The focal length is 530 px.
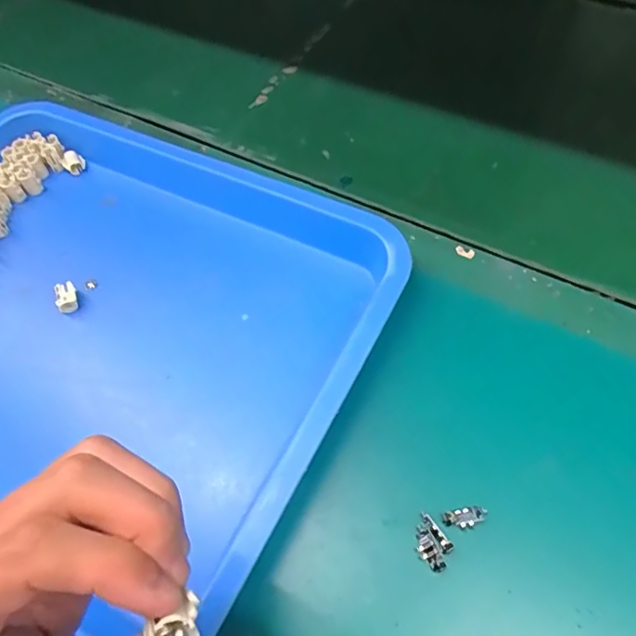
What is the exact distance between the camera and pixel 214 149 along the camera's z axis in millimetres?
525

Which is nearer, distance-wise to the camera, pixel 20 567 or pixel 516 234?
pixel 20 567

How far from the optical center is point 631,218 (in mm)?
446

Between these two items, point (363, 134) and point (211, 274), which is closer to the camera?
point (211, 274)

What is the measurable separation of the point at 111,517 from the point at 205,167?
367 millimetres

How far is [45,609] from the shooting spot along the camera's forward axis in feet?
0.67

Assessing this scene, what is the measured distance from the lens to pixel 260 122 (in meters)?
0.54

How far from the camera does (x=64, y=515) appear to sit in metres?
0.16

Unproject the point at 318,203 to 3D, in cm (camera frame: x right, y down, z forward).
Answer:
(0.0, -9.3, 43.2)

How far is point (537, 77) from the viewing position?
782 mm

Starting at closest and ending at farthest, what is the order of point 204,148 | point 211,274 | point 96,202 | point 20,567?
1. point 20,567
2. point 211,274
3. point 96,202
4. point 204,148

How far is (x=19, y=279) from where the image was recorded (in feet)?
1.48

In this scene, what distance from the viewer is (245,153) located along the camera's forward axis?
1.728 feet

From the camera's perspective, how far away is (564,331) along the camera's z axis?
0.39 metres

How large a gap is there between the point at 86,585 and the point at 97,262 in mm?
342

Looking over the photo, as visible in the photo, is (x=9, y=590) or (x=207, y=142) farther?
(x=207, y=142)

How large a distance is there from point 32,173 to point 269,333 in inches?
11.09

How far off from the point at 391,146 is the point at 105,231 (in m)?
0.27

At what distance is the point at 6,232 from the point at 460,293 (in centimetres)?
40.3

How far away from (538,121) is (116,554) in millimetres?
878

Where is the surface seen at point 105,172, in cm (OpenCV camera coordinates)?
(-20.7, -14.1, 51.9)

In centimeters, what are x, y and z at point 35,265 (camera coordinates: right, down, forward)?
(-23.7, -4.4, 44.8)

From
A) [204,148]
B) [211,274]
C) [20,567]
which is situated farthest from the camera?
[204,148]
